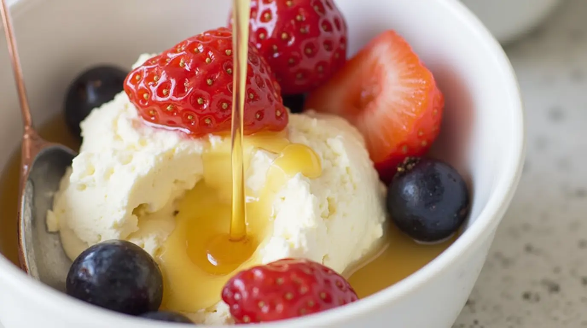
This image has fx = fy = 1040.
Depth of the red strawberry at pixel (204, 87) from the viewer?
The red strawberry at pixel (204, 87) sits about 19.9 centimetres away.
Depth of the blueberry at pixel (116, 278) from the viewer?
The blueberry at pixel (116, 278) sits about 18.1 centimetres away.
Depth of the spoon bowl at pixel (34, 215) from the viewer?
The spoon bowl at pixel (34, 215) sits about 20.6 centimetres away.
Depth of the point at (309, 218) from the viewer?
The point at (309, 218) sits about 19.4 centimetres away.
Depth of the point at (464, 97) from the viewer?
The point at (464, 97) sits about 21.6 centimetres away.
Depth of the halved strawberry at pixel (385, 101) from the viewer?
The halved strawberry at pixel (385, 101) sits about 21.7 centimetres away.
